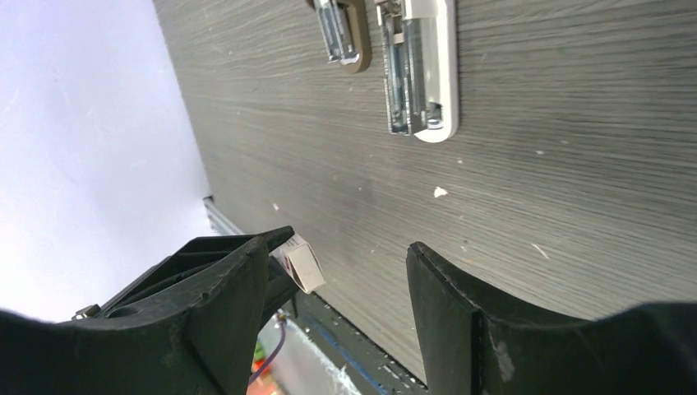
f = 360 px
Prompt: Range to pixel column 550, row 218?
Response: 166 mm

Prompt: I want the one farther from the camera, pixel column 114, row 130 or pixel column 544, row 197.
Response: Pixel column 114, row 130

Prompt: How far into the scene is pixel column 546, row 206, counting from the camera?
Response: 166 mm

Prompt: What's nearer the camera in this picture, pixel column 198, row 368 or pixel column 484, row 40?
Response: Pixel column 198, row 368

Prompt: Estimate depth: pixel column 61, row 260.
Response: 669 mm

